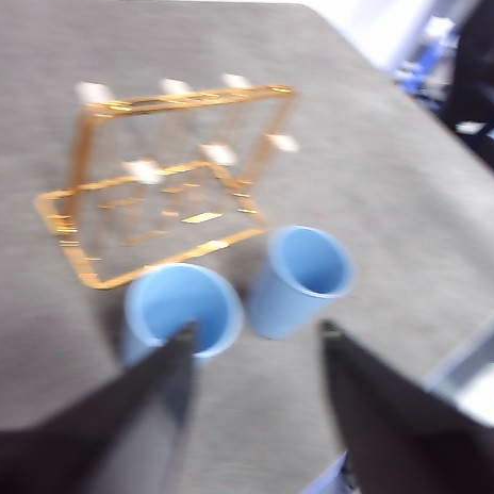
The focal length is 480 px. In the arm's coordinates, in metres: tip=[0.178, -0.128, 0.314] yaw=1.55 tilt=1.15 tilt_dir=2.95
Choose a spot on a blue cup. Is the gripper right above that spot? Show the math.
Blue cup: at (307, 273)
Spot straight below the gripper: below the picture
Gap right in the picture ≈ 0.143 m
Gap up in the picture ≈ 0.251 m
Picture right, in the arm's axes = (cos(yaw), sin(yaw)) = (cos(1.55), sin(1.55)) = (0.021, 1.000)
Picture up, in the arm's axes = (-sin(yaw), cos(yaw)) = (-1.000, 0.021)
Move = gap right × picture right + gap up × picture up = 0.143 × (0.021, 1.000) + 0.251 × (-1.000, 0.021) = (-0.248, 0.148) m
Target = tip + move = (0.178, -0.128) + (-0.248, 0.148) = (-0.070, 0.020) m
Distance to move = √((-0.248)² + 0.148²) = 0.289 m
Lined up (within 0.02 m)? 0.289 ≥ 0.02, so no
